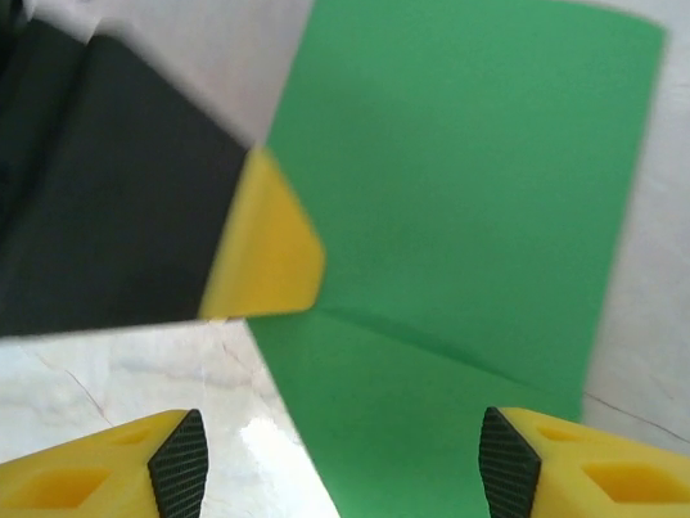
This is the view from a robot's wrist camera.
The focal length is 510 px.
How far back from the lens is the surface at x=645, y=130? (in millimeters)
Roughly 139 millimeters
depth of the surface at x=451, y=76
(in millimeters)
Roughly 163 millimeters
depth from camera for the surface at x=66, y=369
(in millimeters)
Roughly 211 millimeters
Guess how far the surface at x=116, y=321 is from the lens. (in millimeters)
Roughly 86 millimeters
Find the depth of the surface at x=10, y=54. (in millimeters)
Roughly 88 millimeters
